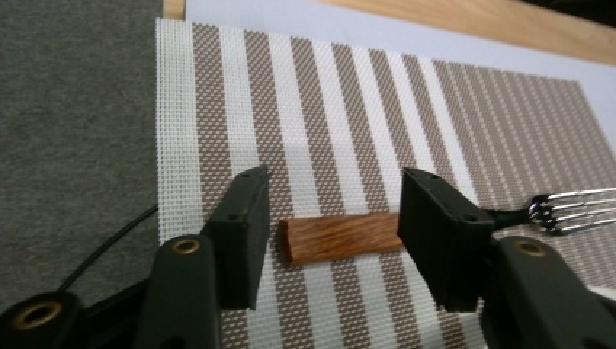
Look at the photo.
In this image, the depth of point <80, 131> is roughly 0.78 metres.
The segment joining point <416, 297> and point <26, 44> has a length of 1.08 metres.
The depth of point <26, 44> is 0.80 metres.
The depth of point <308, 214> is 0.13 metres.
In camera coordinates, point <512, 166> has a depth of 0.18 metres.
In camera coordinates, point <419, 333> has a depth of 0.13 metres.
The segment joining point <236, 231> and point <80, 131> has a length of 0.90 metres.
The range from the camera to point <416, 297> is 0.13 metres.
